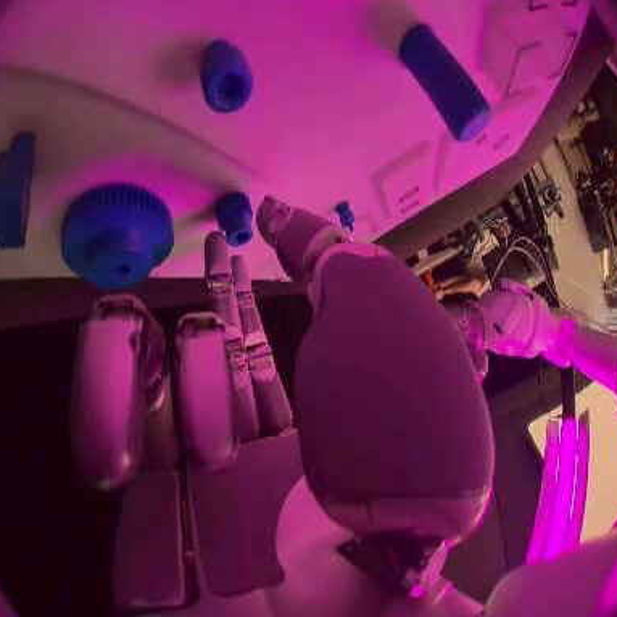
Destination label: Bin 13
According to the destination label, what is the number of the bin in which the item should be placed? The item should be placed in bin 13.
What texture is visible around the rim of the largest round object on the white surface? Fine ridges or teeth
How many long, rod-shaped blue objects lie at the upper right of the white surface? There is one such object.
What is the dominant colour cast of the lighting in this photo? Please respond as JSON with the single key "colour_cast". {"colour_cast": "magenta"}
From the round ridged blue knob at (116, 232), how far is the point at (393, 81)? 14.0 cm
